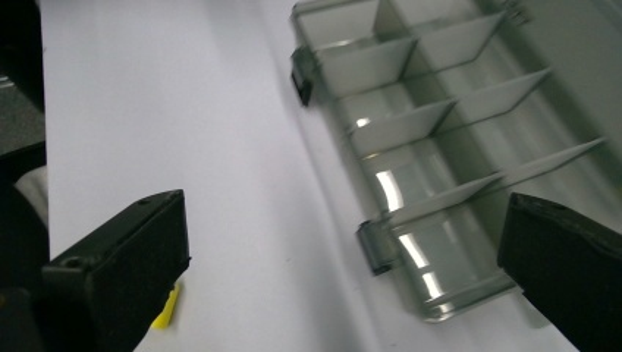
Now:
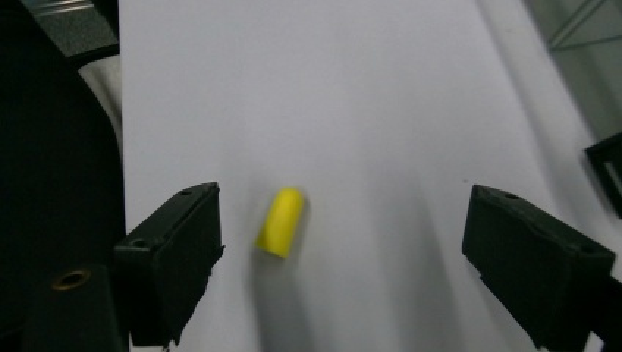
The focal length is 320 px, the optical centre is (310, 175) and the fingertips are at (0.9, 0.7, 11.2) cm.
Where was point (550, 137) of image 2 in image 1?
[344, 222]
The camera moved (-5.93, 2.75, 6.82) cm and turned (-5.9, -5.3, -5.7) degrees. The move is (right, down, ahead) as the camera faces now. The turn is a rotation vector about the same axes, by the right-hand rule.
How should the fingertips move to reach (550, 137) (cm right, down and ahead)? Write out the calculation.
In image 1: (344, 222)
Lens distortion: small
With the camera's turn undone = (344, 222) rotated by (5.9, 5.3, 5.7) degrees = (371, 194)
Parallax in x = 371 - 550 = -179 px
Pixels from centre = 371 - 310 = 61 px
Depth = (focal length * move right - pixels from centre * move ahead) / parallax = (320 * (-5.93) - 61 * 6.82) / (-179) = (-1897.6 - 416.02) / (-179) = -2313.62 / (-179) = 12.9 cm
Right of the camera ~ 9.8 cm
Down from the camera ~ -1.6 cm
Offset = (right, down, depth) - fingertips = (9.8, -1.6, 12.9) - (0.9, 0.7, 11.2) = (8.9, -2.3, 1.7) cm
Between the fingers? no
